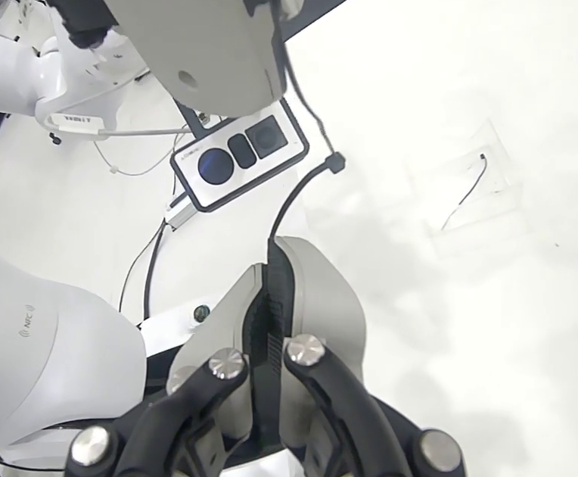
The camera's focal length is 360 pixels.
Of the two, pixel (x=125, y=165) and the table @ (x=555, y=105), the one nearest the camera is the table @ (x=555, y=105).
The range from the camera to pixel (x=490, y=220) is 15 in.
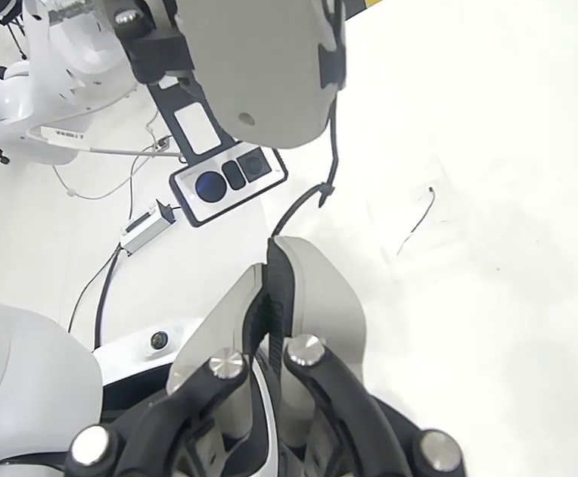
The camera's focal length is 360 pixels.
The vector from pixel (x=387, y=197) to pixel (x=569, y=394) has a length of 11 in.
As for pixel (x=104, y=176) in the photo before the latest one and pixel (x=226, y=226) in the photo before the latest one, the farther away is pixel (x=104, y=176) in the photo before the latest one.
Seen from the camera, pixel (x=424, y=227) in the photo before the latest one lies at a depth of 16 in.
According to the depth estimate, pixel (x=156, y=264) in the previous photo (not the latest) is 68 in from the camera.
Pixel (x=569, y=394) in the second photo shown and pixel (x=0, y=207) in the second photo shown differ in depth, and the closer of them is pixel (x=569, y=394) in the second photo shown.
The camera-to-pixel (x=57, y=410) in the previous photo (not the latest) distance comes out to 16 in.
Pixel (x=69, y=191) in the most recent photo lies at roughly 85 in from the camera.
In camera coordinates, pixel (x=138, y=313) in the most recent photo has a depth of 59 in.
